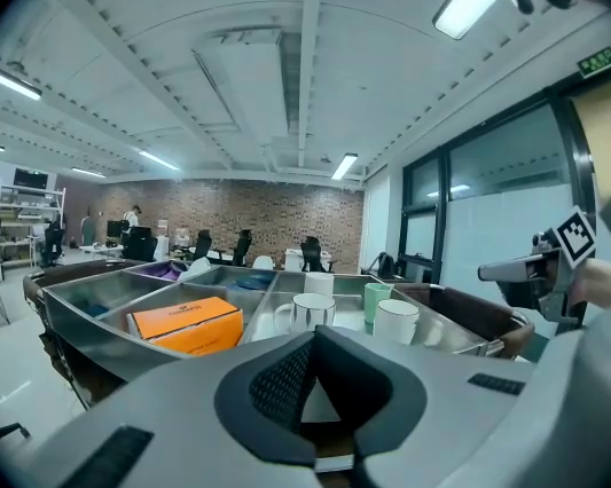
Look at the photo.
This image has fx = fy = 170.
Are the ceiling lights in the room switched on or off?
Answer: The ceiling lights are switched on.
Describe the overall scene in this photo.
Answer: A wide-angle view shows a bright, open office or lab with a white beamed ceiling and a brick-patterned wall at the back. In front of the camera is a metal-lined bin split into compartments holding cups and other items. Office chairs, desks and shelves stand in the background, with large dark-framed windows on the right.
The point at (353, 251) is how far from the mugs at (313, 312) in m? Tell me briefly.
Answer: My estimate is 4.26 meters.
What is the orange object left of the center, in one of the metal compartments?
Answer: An orange box
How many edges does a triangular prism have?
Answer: A triangular prism has nine edges.
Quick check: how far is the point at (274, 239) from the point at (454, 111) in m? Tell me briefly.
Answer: Roughly 4.08 meters in a straight line.
